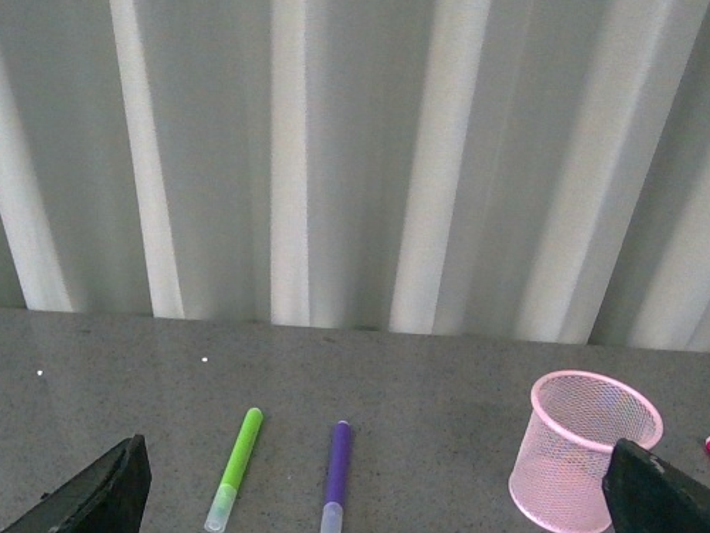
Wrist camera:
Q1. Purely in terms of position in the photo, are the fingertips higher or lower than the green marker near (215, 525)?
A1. Higher.

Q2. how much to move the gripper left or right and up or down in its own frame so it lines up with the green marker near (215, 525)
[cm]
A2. 8.7 cm to the left; 26.2 cm down.

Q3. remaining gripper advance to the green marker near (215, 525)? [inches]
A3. 8.7 in.

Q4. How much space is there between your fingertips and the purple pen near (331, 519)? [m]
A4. 0.343 m.

